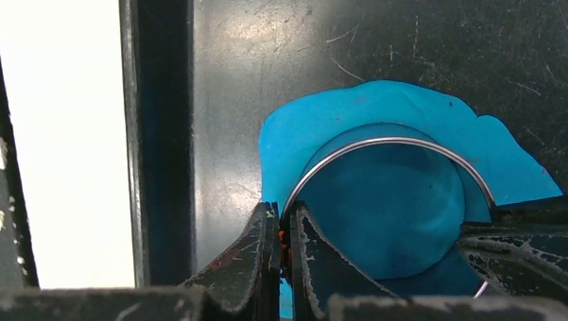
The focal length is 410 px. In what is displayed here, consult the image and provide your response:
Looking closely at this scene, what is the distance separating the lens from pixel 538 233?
95 millimetres

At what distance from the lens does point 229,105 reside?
0.159 meters

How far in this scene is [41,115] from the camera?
0.570ft

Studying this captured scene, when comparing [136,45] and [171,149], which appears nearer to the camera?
[136,45]

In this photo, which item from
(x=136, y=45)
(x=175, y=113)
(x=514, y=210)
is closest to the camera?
(x=514, y=210)

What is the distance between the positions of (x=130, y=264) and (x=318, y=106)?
0.367ft

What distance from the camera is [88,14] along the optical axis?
0.522ft

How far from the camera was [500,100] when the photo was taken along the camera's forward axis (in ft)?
0.470

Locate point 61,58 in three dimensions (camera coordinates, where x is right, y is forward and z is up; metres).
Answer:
(-0.089, 0.165, 0.041)

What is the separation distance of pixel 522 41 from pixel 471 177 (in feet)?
0.166

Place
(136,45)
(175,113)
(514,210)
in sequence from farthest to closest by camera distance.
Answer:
(175,113)
(136,45)
(514,210)

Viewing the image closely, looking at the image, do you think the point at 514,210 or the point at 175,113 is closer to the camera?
the point at 514,210

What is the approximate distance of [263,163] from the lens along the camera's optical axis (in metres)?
0.162

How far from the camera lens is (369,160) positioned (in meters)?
0.153

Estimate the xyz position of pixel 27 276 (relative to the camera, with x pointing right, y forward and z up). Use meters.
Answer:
(-0.121, 0.197, -0.055)

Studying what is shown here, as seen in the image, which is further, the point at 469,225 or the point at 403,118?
the point at 403,118

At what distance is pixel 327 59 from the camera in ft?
0.489

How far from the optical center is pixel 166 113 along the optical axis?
15.2 centimetres

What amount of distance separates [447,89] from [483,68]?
14 mm

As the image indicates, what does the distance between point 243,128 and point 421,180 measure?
0.071 m

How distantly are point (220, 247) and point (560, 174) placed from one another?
0.137 meters

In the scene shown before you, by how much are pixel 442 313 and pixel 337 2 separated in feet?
0.425

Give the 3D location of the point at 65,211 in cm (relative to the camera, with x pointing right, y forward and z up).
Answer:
(-9.7, 18.5, -2.3)
